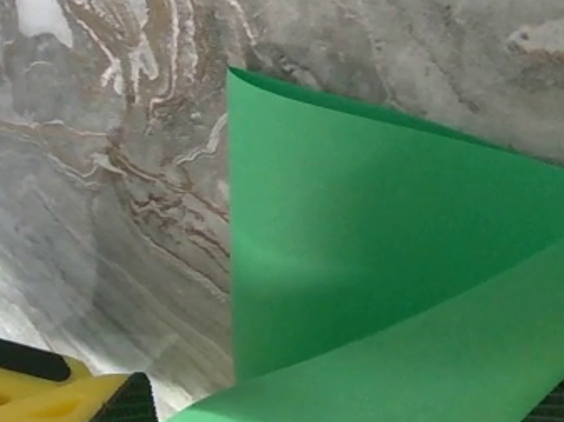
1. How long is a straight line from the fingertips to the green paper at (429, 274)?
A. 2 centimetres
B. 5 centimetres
A
